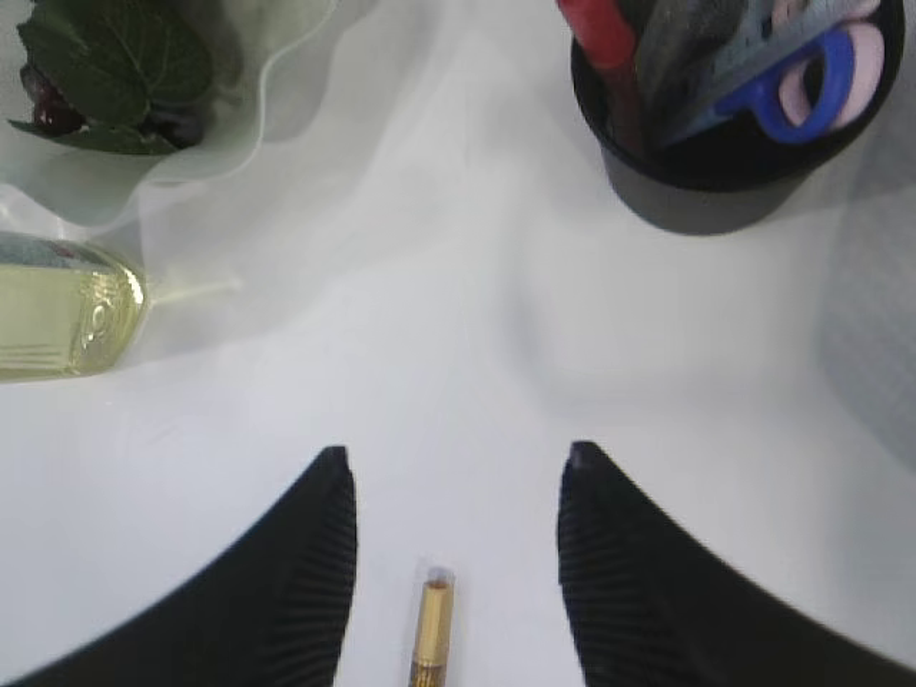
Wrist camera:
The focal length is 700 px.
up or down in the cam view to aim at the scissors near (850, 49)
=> Up.
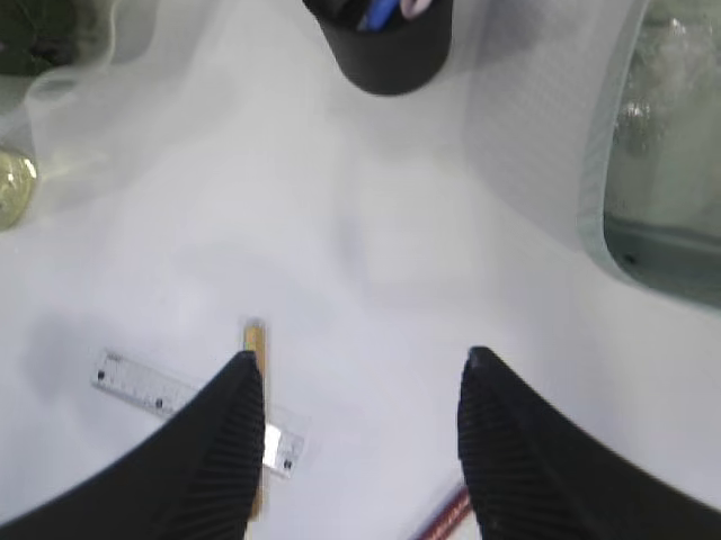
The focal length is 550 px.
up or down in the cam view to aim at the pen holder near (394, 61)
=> Up.
